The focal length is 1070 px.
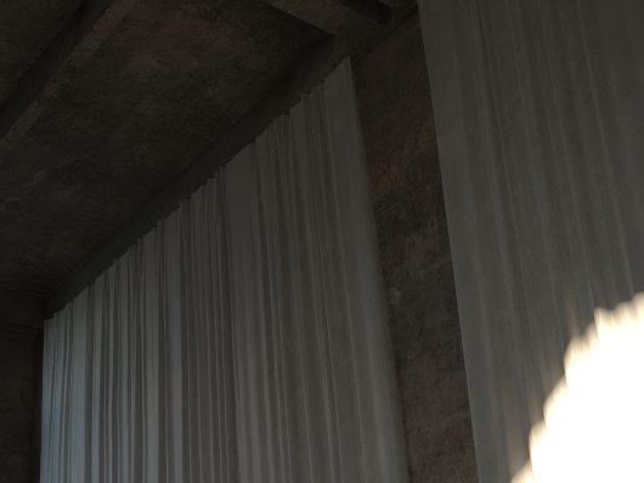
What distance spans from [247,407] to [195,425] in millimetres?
1099

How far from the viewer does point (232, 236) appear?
13.0 m

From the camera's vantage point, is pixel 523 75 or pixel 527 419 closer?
pixel 527 419

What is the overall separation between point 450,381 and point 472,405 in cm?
59

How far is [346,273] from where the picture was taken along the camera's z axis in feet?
35.9

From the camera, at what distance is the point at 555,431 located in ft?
27.0

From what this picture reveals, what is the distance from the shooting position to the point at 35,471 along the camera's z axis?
1634cm

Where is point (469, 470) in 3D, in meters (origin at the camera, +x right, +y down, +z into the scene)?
(1.28, 1.98, 9.07)

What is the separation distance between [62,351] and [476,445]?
29.9ft

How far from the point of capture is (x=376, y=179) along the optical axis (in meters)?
11.3

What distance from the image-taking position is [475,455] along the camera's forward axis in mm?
8857

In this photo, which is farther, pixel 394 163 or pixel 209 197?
pixel 209 197

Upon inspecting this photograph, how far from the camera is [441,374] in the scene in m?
9.69

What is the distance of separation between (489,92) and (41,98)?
5371mm

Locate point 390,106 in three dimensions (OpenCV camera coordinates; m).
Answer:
(0.72, -1.40, 11.45)

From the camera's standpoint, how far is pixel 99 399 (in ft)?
48.4

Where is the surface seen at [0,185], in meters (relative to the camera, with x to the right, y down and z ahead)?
(-4.38, -0.75, 14.90)

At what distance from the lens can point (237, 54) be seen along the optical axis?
12923 millimetres

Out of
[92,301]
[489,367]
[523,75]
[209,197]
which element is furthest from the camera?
[92,301]

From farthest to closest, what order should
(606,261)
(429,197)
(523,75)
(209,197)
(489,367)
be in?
1. (209,197)
2. (429,197)
3. (523,75)
4. (489,367)
5. (606,261)

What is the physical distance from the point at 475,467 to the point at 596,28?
12.6 feet

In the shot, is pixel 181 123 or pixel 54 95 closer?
pixel 54 95

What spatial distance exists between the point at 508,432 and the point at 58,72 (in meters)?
6.61
